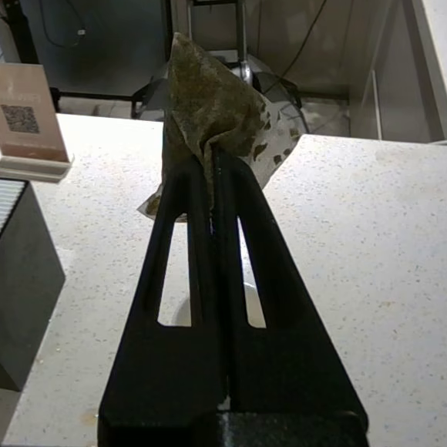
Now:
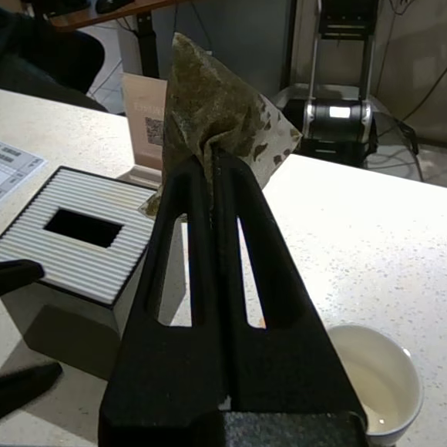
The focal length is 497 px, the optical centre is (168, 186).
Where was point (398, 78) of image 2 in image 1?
[274, 37]
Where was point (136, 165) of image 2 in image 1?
[3, 156]
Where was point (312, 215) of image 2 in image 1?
hidden
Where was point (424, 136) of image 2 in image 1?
[306, 90]
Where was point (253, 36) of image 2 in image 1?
[130, 11]
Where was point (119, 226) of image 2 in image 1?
out of view
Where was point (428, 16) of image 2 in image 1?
out of view
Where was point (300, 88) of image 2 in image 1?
hidden
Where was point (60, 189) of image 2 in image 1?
out of view
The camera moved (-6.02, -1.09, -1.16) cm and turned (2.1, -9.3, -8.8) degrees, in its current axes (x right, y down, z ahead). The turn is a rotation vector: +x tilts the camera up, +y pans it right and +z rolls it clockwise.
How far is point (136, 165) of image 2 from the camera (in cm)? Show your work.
Match in image 1: (3, 156)
Lens distortion: small
Corrected for the turn = (3, 156) rotated by (-2.1, 9.3, 8.8) degrees = (93, 157)
Shift in x = 93 - 136 = -43 px
Pixels from centre = 93 - 168 = -75 px
Depth = (focal length * move right - pixels from centre * move ahead) / shift = (497 * (-6.02) - (-75) * (-1.16)) / (-43) = (-2991.94 - 87) / (-43) = -3078.94 / (-43) = 71.6 cm
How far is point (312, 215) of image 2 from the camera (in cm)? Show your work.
Match in image 1: hidden, so can't triangulate
Estimated depth ~ 62.5 cm
